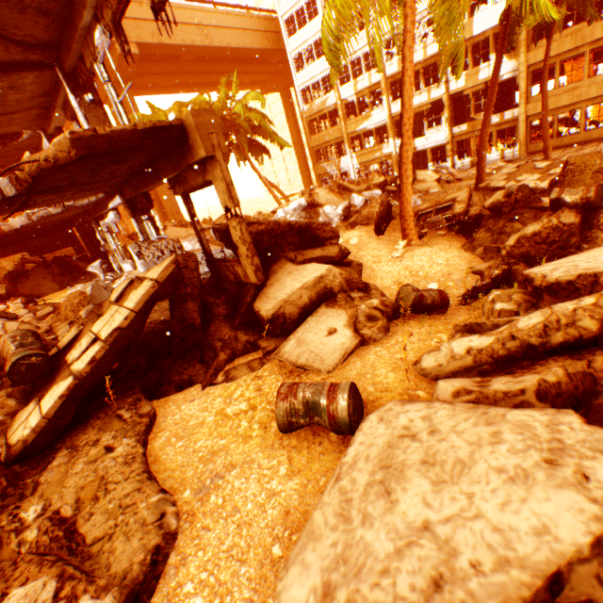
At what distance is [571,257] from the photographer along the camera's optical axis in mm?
4992

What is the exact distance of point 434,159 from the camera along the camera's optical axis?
34031mm

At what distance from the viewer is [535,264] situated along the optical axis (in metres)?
6.75

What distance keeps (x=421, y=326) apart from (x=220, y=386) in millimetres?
3608

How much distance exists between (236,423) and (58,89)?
10198 millimetres

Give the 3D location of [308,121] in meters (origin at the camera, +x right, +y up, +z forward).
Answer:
(0.78, 19.95, 33.34)

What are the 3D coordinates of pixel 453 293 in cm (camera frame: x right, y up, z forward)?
(344, 18, 682)

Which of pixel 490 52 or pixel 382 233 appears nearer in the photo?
pixel 382 233

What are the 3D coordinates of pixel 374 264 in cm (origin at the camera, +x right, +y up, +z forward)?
(215, 110, 889)

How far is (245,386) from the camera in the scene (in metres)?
4.59

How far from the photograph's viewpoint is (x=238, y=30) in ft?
99.1

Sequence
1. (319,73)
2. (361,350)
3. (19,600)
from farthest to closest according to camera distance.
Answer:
(319,73), (361,350), (19,600)

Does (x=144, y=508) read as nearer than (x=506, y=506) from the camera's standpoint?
No

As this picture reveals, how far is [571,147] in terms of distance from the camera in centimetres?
2002

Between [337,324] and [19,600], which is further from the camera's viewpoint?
[337,324]

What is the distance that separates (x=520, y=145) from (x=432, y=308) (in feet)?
78.8

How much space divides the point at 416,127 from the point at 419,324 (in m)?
32.6

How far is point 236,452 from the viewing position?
130 inches

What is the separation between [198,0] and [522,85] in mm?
28230

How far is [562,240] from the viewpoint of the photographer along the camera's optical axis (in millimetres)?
6180

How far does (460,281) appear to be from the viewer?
23.6ft

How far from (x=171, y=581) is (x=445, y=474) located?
86.4 inches

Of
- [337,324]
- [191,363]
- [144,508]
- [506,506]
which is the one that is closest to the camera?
[506,506]
